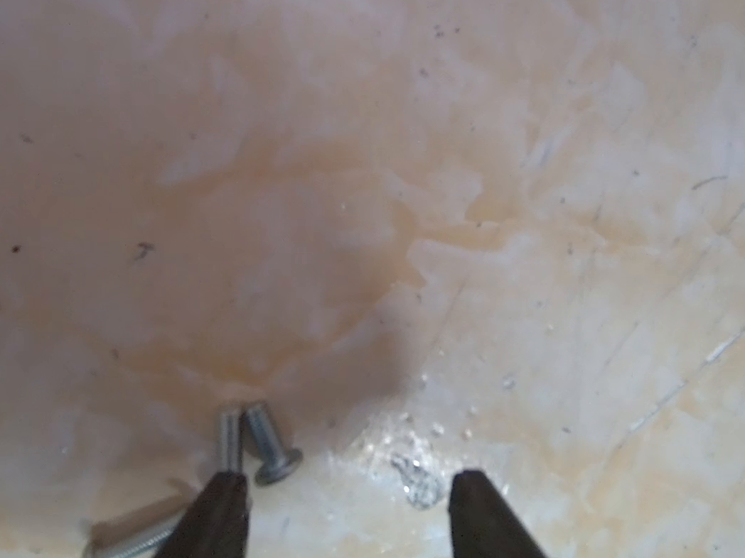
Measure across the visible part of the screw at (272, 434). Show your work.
Actual size ≈ 1.7 cm
Edges: (269, 410), (280, 480)
Size in the image = sqrt((280 - 269)^2 + (480 - 410)^2) = 71 px
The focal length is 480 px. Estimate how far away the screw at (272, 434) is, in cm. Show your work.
Distance = focal length * actual size / size in the image = 480 * 1.7 / 71 = 11.5 cm
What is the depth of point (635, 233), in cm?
12.2
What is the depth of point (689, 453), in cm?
13.5
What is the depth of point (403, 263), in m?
0.111
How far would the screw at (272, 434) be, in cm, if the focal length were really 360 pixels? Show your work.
Distance = focal length * actual size / size in the image = 360 * 1.7 / 71 = 8.6 cm
